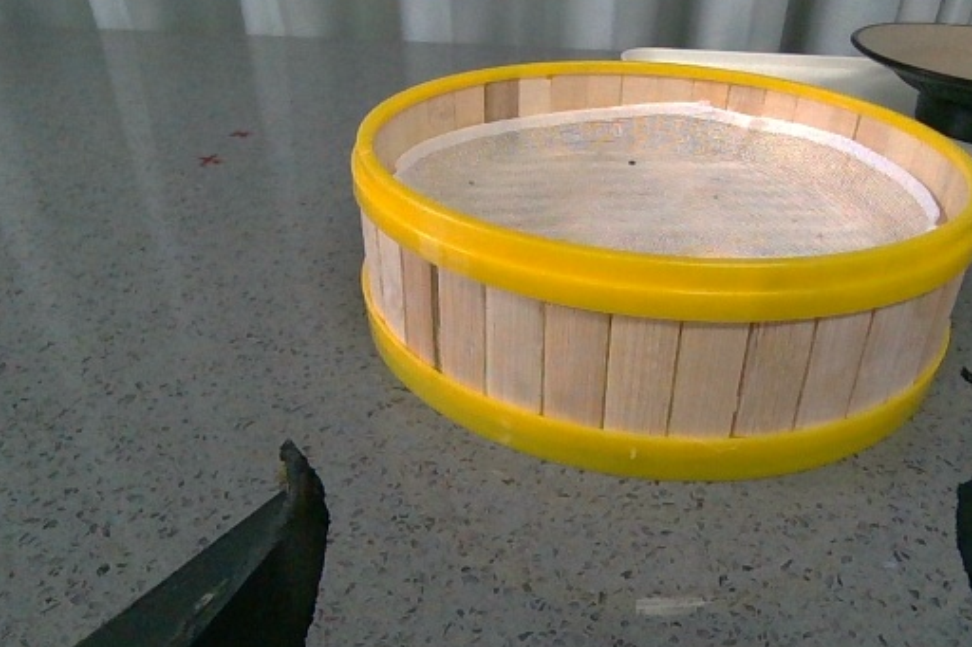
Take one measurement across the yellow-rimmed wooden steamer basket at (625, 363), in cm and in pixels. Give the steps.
Real span ≈ 17.8 cm
Opposite edges: (365, 246), (955, 295)
Span in pixels = √((955 − 365)² + (295 − 246)²) = 592 px
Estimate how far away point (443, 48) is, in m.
0.70
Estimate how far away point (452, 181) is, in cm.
31.6
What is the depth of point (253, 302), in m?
0.28
